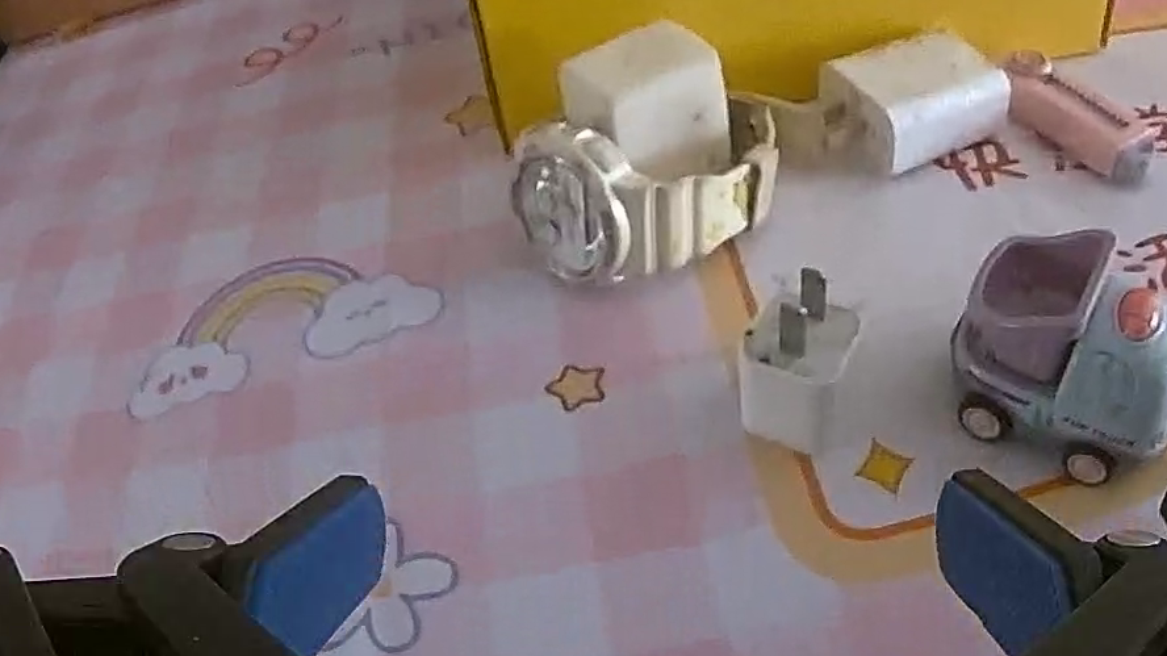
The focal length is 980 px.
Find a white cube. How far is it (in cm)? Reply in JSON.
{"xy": [647, 95], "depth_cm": 27.9}
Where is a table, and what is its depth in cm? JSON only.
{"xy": [162, 184], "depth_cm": 35.5}
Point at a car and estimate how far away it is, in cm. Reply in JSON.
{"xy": [1070, 376], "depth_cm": 21.2}
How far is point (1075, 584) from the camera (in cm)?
9.4
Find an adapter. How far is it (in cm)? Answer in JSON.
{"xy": [795, 362], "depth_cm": 22.6}
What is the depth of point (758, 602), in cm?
21.1
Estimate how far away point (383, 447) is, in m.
0.252
